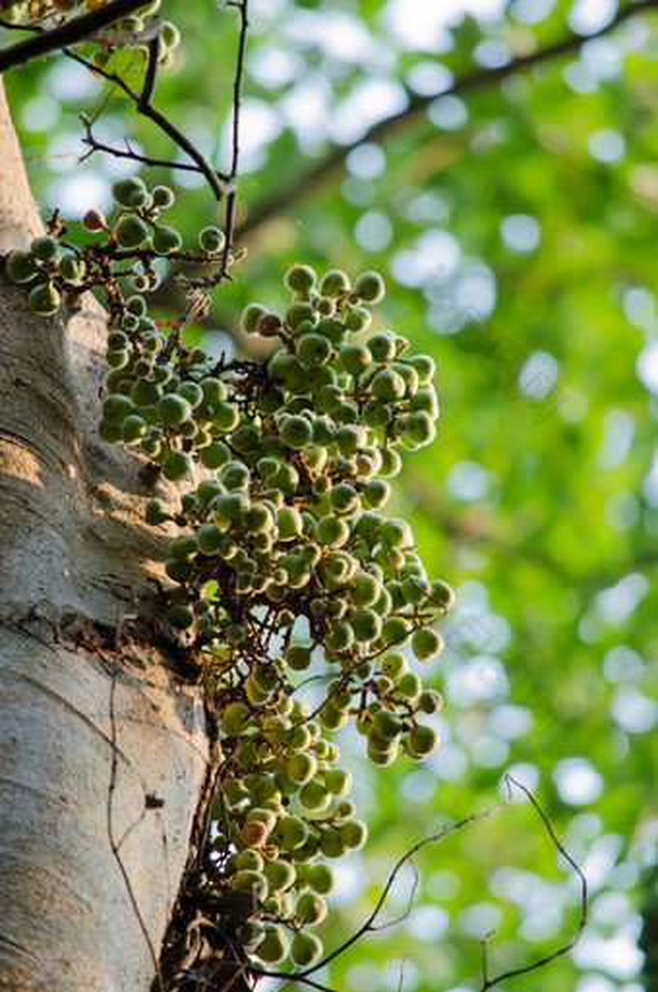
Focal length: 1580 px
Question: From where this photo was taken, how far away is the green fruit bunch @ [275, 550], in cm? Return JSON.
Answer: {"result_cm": 113.2}

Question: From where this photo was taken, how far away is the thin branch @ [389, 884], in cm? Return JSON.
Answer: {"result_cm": 106.8}

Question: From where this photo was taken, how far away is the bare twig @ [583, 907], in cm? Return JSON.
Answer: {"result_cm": 105.6}

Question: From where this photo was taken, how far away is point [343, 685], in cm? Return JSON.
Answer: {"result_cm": 113.2}

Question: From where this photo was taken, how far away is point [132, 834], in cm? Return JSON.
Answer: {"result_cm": 95.6}

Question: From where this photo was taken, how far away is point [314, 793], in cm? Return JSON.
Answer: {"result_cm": 117.7}

